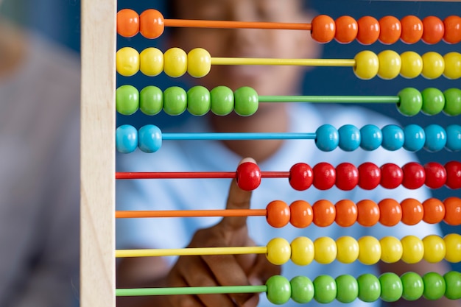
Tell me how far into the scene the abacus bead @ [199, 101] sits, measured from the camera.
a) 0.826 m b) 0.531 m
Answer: b) 0.531 m
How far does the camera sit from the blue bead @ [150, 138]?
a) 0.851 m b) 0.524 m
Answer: b) 0.524 m
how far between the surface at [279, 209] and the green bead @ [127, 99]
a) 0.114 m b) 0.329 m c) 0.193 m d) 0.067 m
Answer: a) 0.114 m
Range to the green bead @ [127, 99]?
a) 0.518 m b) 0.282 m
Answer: a) 0.518 m
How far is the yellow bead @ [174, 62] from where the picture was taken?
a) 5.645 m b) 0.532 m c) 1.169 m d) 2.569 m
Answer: b) 0.532 m
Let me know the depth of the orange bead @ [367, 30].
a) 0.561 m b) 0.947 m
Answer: a) 0.561 m
